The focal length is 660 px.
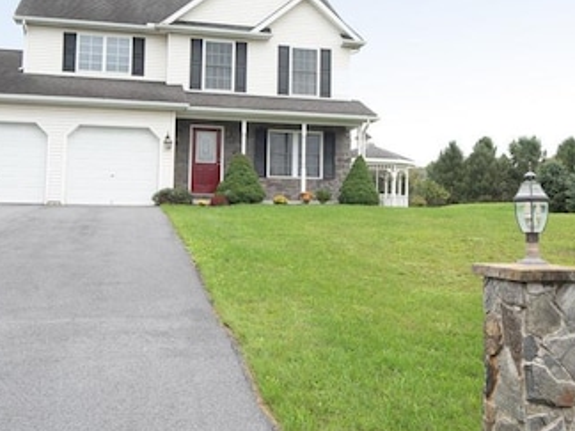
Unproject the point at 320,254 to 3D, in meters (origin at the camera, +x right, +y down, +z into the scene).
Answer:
(0.58, 0.68, 11.76)

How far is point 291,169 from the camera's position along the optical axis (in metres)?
22.8

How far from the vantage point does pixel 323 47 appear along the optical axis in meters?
23.2

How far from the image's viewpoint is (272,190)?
22520 mm

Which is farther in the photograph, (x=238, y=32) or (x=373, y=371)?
(x=238, y=32)

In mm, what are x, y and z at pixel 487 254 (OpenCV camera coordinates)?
(3600, 692, 11904)

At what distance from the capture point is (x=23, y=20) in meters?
21.5

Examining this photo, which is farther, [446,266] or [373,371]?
[446,266]

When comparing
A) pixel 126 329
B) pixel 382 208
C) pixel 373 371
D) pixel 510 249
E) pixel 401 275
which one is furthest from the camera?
pixel 382 208

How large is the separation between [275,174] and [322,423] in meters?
17.7

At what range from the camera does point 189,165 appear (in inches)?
872

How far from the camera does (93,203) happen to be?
20.7 meters

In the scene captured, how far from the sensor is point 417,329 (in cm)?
769

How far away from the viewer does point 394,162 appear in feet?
113

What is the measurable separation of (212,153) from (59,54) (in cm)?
613

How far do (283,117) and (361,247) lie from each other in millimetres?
10024

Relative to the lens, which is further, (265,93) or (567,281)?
(265,93)

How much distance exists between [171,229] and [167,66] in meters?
9.85

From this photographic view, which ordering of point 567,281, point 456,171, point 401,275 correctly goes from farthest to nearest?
point 456,171
point 401,275
point 567,281

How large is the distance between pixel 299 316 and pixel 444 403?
2600 mm

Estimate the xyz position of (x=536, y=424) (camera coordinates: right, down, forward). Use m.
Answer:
(1.65, 1.38, 4.46)

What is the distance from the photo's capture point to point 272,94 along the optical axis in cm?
2298

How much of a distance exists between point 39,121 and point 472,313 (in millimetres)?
15806
